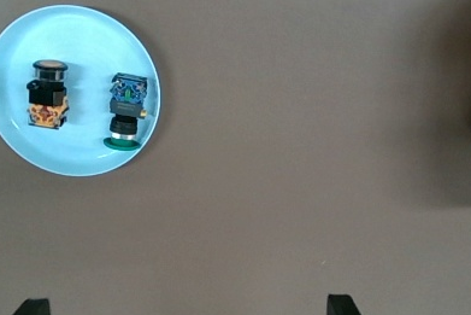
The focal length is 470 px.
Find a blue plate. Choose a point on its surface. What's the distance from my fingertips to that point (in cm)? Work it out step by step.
Where the fingertips would meet: at (192, 307), depth ≈ 16.4 cm
Blue plate: at (99, 47), depth ≈ 49.6 cm
Forward = object depth - fingertip depth = 49.6 - 16.4 = 33.2 cm
Right of the fingertips ≈ -12.0 cm
Down from the fingertips ≈ -15.0 cm
Straight-line distance = √(forward² + right² + down²) = √(33.2² + (-12.0)² + (-15.0)²) = 38.4 cm
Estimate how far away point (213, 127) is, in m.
0.530
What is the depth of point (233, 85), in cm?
51.6
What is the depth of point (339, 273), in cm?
59.3
